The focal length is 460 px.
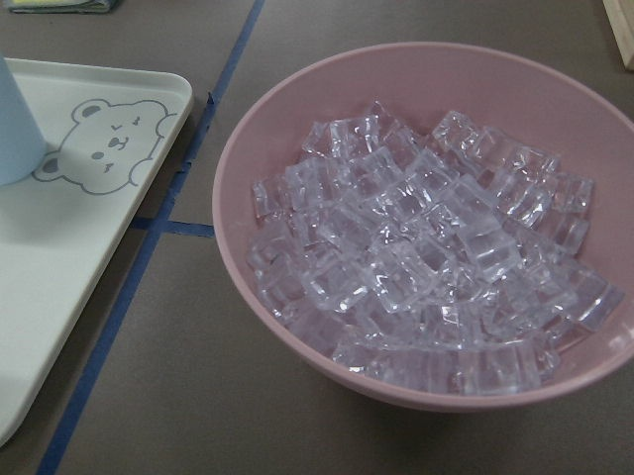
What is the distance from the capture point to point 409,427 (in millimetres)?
237

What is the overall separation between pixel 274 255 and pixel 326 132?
0.280ft

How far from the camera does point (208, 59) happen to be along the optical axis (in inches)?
16.56

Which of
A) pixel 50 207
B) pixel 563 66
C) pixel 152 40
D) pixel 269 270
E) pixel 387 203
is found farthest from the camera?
pixel 152 40

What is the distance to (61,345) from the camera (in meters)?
0.263

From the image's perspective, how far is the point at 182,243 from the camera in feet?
1.011

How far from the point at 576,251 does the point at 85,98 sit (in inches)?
15.32

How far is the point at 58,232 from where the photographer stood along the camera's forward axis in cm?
31.7

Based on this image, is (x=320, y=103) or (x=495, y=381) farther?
(x=320, y=103)

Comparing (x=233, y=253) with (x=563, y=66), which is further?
(x=563, y=66)

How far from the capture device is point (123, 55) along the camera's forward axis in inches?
16.96

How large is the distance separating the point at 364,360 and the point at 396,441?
0.068m

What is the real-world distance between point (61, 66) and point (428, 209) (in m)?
0.359

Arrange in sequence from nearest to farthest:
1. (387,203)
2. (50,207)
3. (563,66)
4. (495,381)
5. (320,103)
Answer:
(495,381), (387,203), (320,103), (50,207), (563,66)

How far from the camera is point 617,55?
1.309 ft

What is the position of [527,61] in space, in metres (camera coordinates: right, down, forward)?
(0.113, -0.096, 0.247)

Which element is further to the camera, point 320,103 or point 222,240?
point 320,103

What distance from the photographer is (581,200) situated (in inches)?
9.53

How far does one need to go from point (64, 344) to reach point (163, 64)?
10.52 inches

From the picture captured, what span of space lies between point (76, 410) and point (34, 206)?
159 millimetres

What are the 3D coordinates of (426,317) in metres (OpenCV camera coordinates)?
(0.048, 0.034, 0.203)

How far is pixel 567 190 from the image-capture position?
0.797 feet

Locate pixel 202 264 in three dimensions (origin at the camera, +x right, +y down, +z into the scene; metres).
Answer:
(-0.074, 0.016, 0.298)
